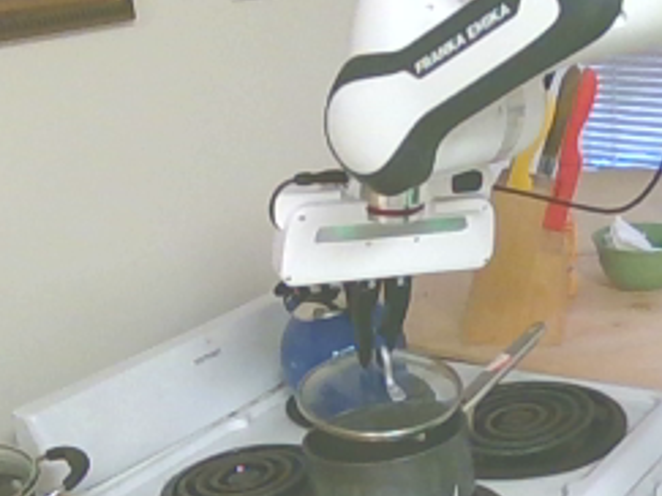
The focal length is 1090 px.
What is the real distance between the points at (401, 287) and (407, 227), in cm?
6.0
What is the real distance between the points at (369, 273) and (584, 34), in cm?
35.7
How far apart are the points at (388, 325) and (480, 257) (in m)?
0.10
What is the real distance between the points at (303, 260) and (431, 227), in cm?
11.8
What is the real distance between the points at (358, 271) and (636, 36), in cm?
36.4
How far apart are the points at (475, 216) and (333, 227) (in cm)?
12.9
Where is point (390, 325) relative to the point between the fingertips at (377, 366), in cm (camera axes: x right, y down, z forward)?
1.3, -3.7, -3.1
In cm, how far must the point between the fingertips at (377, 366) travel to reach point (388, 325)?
5.0
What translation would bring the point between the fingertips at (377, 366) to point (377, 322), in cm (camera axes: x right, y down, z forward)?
0.1, -3.9, -3.8
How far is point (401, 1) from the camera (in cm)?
82.8
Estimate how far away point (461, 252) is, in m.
0.98
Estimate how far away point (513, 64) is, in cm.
67.6
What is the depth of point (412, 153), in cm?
74.7
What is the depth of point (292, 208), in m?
0.91
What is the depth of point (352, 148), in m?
0.77
